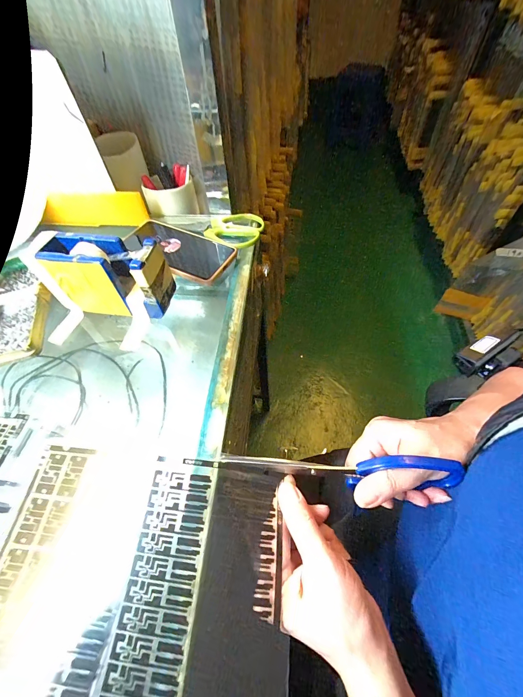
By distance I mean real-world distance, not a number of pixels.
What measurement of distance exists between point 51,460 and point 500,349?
1.503ft

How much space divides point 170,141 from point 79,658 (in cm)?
59.2

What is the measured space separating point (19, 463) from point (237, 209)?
1.488 feet

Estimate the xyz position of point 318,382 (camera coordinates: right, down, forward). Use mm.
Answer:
(221, 132, 1110)

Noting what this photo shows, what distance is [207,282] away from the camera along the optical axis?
358 millimetres

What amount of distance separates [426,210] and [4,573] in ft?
5.497

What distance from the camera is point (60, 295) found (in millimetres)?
327

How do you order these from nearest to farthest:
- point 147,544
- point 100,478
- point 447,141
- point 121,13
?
point 147,544 < point 100,478 < point 121,13 < point 447,141

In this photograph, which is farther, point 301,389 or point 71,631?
point 301,389

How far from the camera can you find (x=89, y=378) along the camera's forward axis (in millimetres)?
486

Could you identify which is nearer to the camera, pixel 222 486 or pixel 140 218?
pixel 222 486

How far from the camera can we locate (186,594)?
18.8 cm

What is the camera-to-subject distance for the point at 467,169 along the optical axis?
3.568 ft

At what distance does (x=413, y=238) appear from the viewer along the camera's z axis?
1.289m

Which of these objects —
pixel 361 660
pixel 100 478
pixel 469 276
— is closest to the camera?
pixel 361 660

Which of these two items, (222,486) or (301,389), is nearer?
(222,486)

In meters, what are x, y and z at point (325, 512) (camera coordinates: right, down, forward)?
(0.050, 0.129, 0.223)

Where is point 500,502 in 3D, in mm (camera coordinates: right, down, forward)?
(145, 94, 172)

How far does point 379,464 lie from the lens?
21.3 cm

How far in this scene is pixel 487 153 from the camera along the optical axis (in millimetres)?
990

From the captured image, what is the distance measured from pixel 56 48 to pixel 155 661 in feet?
2.261

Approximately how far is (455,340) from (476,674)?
1.160 meters

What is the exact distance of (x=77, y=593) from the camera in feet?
0.636
